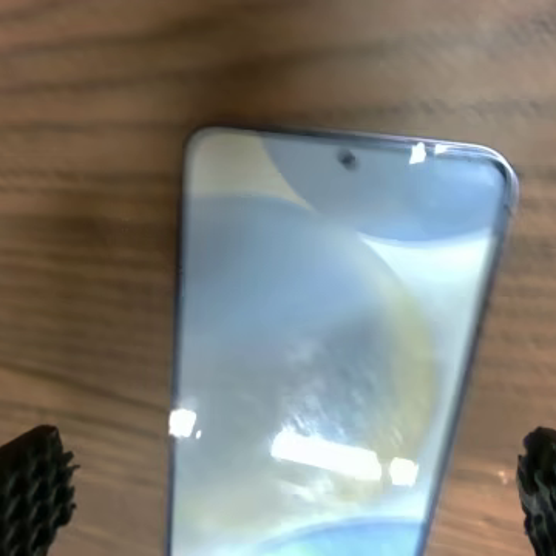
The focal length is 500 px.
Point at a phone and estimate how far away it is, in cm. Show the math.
Pixel: (345, 224)
Endpoints: (176, 339), (471, 356)
Size in pixels = √((471 − 176)² + (356 − 339)²) = 295 px
Real size ≈ 8.2 cm
Depth = focal length × real size ÷ size in pixels = 500 × 8.2 ÷ 295 = 13.9 cm
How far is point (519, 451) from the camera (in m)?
0.15
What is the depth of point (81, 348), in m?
0.14
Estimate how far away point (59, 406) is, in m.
0.15
